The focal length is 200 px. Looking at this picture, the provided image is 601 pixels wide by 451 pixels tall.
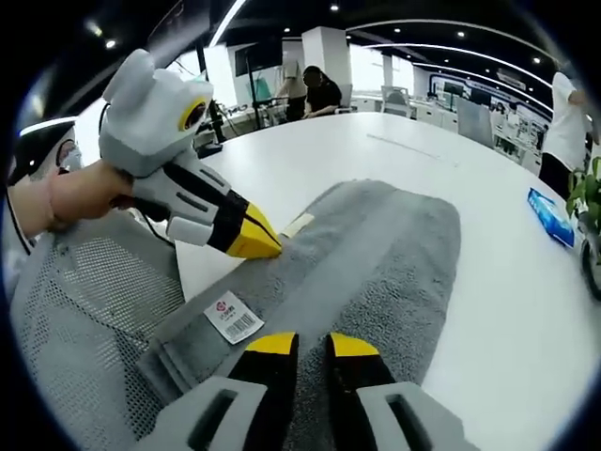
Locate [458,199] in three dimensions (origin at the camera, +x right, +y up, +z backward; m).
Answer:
(0.251, 0.068, -0.257)

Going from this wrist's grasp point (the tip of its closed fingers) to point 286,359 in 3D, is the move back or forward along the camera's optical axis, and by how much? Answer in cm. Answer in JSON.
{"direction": "back", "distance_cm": 5.4}

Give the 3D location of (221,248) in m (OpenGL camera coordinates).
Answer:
(-0.069, -0.006, -0.146)

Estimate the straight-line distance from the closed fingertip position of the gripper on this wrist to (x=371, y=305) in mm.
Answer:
37

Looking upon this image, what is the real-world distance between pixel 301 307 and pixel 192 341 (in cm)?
9.2

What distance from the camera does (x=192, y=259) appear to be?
214 mm

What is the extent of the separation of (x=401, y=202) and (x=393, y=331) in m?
0.173

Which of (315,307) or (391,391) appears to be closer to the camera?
(391,391)

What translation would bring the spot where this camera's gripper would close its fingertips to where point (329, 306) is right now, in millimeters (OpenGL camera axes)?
(4, 6, -13)

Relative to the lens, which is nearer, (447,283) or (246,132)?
(447,283)

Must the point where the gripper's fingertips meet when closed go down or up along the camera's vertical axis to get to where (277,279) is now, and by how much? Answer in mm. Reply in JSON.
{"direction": "up", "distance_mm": 22}

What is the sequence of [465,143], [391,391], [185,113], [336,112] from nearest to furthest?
1. [391,391]
2. [185,113]
3. [465,143]
4. [336,112]

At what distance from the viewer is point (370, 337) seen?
117mm

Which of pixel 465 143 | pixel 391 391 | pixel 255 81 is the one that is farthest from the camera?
pixel 255 81

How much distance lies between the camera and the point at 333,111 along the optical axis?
178.4 cm

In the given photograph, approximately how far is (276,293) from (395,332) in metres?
0.095

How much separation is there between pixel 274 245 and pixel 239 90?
4065 millimetres

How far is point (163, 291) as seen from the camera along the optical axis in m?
0.166

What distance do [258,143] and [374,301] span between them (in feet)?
1.956

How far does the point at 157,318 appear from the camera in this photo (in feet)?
0.445

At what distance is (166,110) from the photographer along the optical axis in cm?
7.8

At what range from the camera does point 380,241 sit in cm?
18.5

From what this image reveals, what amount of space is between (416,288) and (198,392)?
0.516ft

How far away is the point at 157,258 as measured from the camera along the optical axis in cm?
19.5

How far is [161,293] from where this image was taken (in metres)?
0.162

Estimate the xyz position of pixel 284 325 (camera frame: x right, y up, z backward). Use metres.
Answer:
(-0.017, -0.061, -0.132)

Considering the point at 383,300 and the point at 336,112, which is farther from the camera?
the point at 336,112
